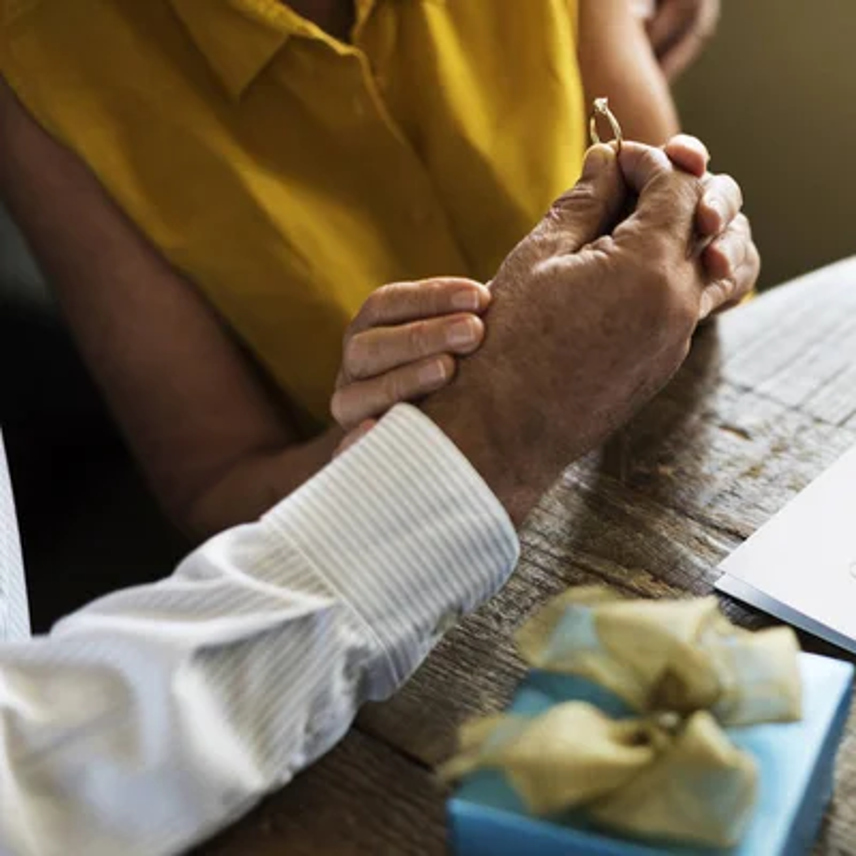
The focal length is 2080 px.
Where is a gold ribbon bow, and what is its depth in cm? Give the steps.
Position in the image: (666, 730)
Edge pixels: (444, 769), (799, 688)
Size in the image = √((799 - 444)² + (769 - 688)²) = 364 px
Actual size ≈ 11.3 cm
Distance = focal length × actual size / size in the image = 2080 × 11.3 / 364 = 64.6 cm
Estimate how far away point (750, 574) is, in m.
0.78
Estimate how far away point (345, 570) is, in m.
0.70
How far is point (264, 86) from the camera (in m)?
0.94
